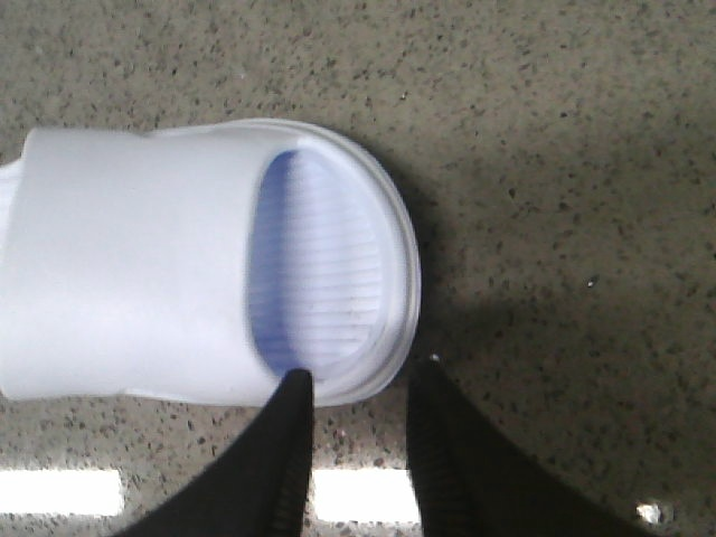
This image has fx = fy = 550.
**How far into the scene is pixel (151, 488), counting from the camera?
A) 0.101 meters
B) 0.206 meters
C) 0.024 meters
D) 0.050 meters**
B

**How far into the scene is pixel (309, 218), counting from the camera?
A) 0.270 meters
B) 0.125 meters
C) 0.184 meters**
C

**How far into the scene is pixel (691, 245), counting from the camera?
A) 0.164 meters
B) 0.087 meters**
A

**How far into the scene is pixel (440, 317), counting from the camera?
A) 0.043 meters
B) 0.184 meters
C) 0.113 meters
D) 0.070 meters**
B

**How far into the scene is pixel (344, 298), counting from the camera?
A) 0.335 meters
B) 0.172 meters**
B

**How far into the scene is pixel (200, 483), counting from the camera?
A) 0.074 meters
B) 0.037 meters**
A

